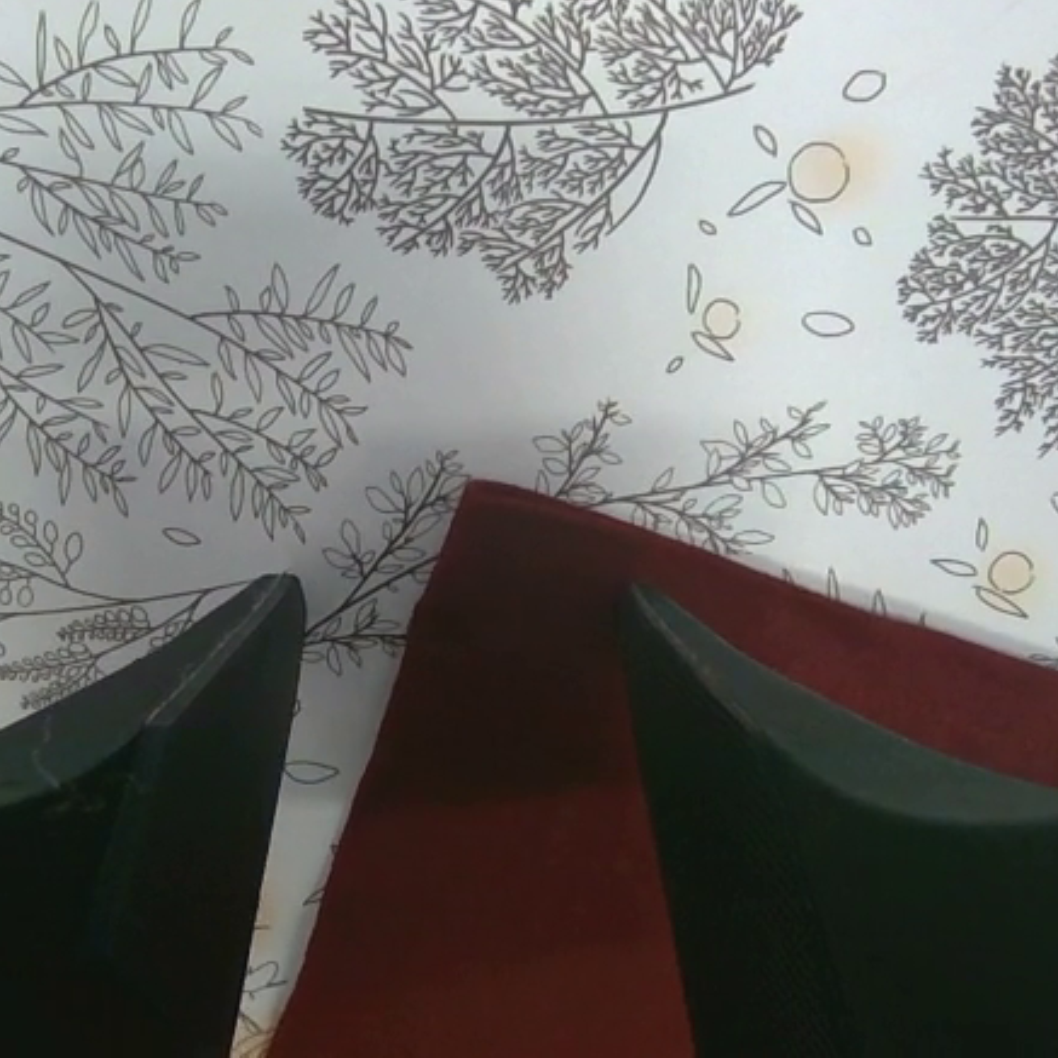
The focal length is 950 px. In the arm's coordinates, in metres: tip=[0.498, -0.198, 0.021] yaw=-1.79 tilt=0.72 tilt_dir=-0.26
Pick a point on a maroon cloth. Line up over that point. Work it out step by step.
Maroon cloth: at (490, 926)
Spot straight below the gripper: (453, 596)
Offset right in the image ≈ 0.006 m
Offset up in the image ≈ -0.061 m
Image right, in the arm's axes = (cos(yaw), sin(yaw)) = (cos(-1.79), sin(-1.79)) = (-0.217, -0.976)
Image up, in the arm's axes = (-sin(yaw), cos(yaw)) = (0.976, -0.217)
Move = offset right · image right + offset up · image up = 0.006 · (-0.217, -0.976) + (-0.061) · (0.976, -0.217) = (-0.061, 0.007) m
Goal = tip + move = (0.498, -0.198) + (-0.061, 0.007) = (0.437, -0.191) m
Distance to move = √((-0.061)² + 0.007²) = 0.061 m
Lined up already (within 0.02 m)? 0.061 ≥ 0.02, so no
